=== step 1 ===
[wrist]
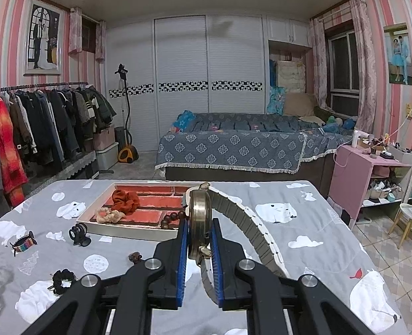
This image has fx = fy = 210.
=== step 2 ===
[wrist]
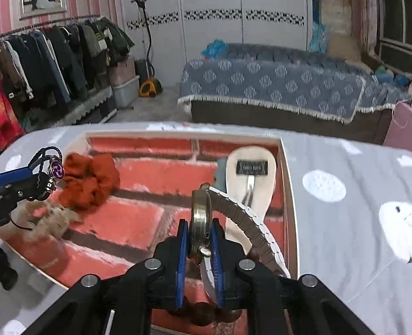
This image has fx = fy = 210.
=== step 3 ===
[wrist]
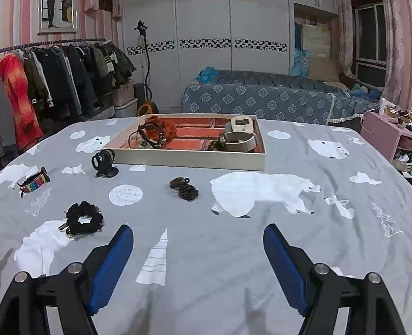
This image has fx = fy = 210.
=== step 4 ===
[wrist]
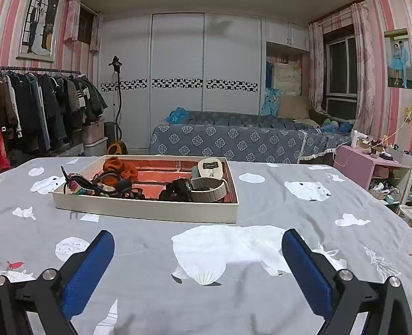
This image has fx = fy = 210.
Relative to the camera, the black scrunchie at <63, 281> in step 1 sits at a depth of 279 mm.
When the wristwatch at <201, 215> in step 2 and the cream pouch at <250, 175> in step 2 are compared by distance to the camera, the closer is the wristwatch.
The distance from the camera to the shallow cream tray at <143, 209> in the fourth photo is 298 mm.
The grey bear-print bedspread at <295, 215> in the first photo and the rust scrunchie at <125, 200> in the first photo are 465 mm apart.
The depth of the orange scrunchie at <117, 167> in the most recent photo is 411 mm.
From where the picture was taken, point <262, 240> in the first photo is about 114 mm away.
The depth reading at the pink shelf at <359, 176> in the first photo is 1359 mm.
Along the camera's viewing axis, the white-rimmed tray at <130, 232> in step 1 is 420 mm out.
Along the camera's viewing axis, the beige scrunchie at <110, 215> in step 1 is 455 mm out.
